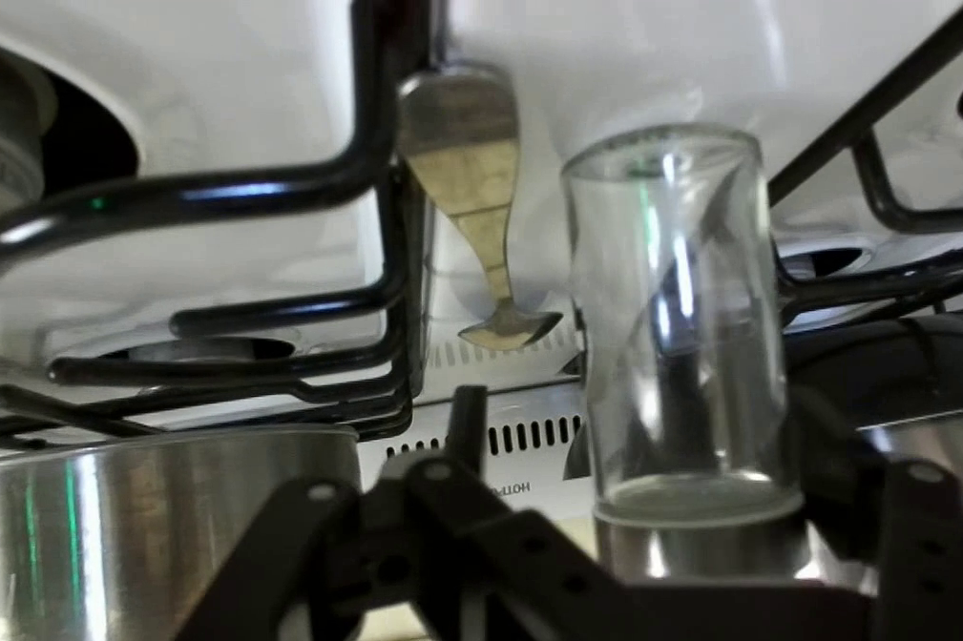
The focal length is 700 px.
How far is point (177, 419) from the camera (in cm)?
27.6
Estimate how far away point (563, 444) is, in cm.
53.7
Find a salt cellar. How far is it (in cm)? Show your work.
Pixel: (681, 325)
Edge pixels: (585, 368), (783, 344)
Size in pixels = sqrt((783 - 585)**2 + (368 - 344)**2) = 199 px
Real size ~ 4.4 cm
Distance = focal length * real size / size in pixels = 700 * 4.4 / 199 = 15.5 cm
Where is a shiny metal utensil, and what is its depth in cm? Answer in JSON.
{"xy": [476, 172], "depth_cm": 14.9}
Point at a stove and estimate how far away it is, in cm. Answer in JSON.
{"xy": [219, 57], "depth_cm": 13.5}
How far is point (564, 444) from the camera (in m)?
0.538
